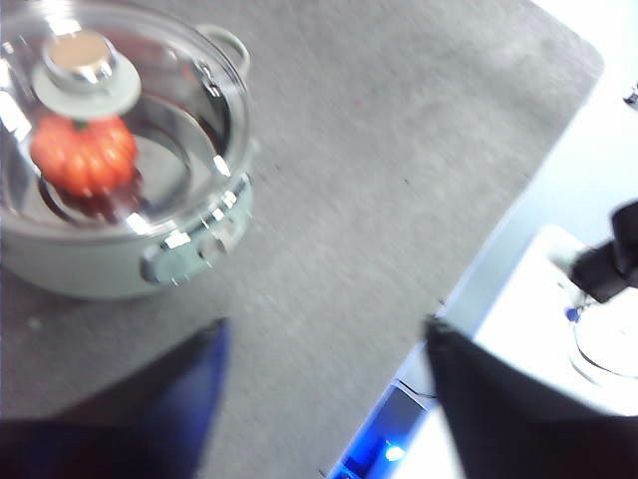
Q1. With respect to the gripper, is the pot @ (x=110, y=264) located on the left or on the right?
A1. left

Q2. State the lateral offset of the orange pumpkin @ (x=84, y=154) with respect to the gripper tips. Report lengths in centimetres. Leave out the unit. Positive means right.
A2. -20.3

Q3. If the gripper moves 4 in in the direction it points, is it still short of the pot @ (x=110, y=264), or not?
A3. yes

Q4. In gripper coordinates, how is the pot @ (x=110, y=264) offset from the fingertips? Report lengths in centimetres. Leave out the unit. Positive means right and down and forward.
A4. [-16.4, 6.7, 20.2]

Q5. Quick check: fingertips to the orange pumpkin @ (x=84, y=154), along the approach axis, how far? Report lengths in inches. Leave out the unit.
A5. 10.5

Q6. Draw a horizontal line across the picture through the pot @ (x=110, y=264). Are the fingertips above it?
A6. no

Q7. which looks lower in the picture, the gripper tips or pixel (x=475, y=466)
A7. pixel (x=475, y=466)

